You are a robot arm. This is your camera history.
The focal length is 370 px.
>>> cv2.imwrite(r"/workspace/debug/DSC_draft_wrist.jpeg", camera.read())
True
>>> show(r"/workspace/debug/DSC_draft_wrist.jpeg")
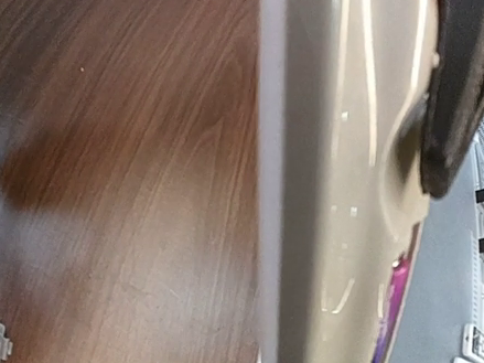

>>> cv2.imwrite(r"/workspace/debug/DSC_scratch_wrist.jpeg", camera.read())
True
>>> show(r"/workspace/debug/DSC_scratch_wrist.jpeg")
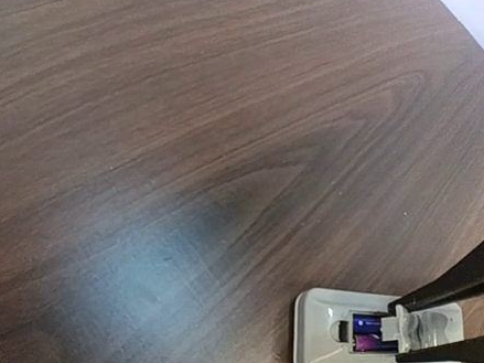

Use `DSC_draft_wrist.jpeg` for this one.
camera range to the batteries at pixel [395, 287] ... 63 mm.
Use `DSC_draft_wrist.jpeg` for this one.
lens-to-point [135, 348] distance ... 202 mm.
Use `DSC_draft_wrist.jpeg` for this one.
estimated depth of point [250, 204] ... 288 mm.
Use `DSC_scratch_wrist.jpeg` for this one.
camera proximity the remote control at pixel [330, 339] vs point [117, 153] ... The remote control at pixel [330, 339].
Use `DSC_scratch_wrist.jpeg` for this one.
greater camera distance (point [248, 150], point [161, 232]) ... Point [248, 150].
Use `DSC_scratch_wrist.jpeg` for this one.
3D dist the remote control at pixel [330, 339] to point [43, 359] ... 143 mm.
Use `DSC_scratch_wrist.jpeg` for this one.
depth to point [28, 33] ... 216 mm.
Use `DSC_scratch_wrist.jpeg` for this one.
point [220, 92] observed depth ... 248 mm.
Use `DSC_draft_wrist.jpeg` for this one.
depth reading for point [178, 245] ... 240 mm.
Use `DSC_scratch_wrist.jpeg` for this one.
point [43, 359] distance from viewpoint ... 144 mm.
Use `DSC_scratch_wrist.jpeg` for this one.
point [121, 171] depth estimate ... 200 mm.
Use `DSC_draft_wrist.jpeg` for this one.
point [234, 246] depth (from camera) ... 267 mm.
